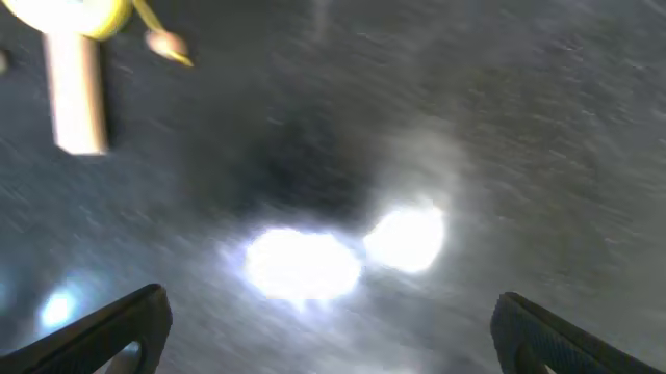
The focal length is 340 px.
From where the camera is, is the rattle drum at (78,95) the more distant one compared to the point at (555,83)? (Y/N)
N
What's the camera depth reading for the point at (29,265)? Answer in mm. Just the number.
168
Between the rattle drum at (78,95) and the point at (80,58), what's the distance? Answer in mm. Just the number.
16
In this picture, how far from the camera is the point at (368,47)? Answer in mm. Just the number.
170
